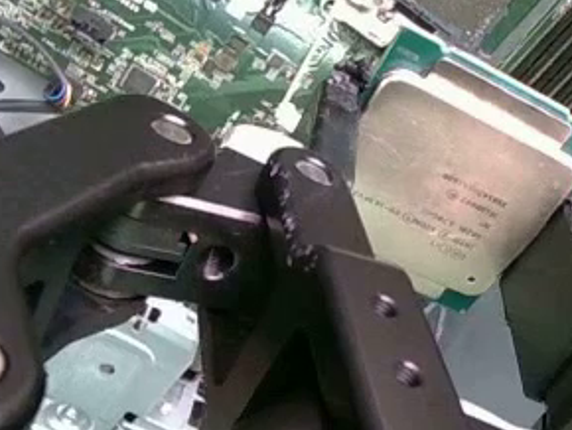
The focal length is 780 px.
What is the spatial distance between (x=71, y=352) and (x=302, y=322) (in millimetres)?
235

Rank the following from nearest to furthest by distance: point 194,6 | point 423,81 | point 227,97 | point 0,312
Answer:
point 0,312 < point 423,81 < point 194,6 < point 227,97

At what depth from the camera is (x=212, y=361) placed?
0.111m

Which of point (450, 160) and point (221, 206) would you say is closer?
point (221, 206)

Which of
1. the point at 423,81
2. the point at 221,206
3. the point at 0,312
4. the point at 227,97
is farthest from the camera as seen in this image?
the point at 227,97

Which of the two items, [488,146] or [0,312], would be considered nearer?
[0,312]

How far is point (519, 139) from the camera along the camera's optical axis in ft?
0.451

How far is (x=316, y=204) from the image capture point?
0.350 ft

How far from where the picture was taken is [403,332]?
0.085m

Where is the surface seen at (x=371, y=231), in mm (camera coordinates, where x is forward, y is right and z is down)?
(153, 17, 3)

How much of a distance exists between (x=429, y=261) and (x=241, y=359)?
62 millimetres

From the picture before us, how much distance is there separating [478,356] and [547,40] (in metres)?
0.128

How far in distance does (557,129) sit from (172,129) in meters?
0.074

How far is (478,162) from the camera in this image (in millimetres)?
141

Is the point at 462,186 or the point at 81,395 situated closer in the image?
the point at 462,186

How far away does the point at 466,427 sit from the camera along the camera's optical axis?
0.245 ft

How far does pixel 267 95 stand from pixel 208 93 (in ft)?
0.080

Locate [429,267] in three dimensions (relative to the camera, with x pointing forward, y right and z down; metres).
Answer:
(0.157, 0.029, 0.011)

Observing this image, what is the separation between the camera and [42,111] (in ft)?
1.076

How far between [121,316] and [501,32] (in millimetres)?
230

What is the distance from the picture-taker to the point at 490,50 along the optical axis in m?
0.298

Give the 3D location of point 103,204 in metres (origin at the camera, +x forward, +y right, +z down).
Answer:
(0.093, -0.020, -0.001)

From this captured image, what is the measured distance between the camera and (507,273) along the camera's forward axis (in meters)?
0.155
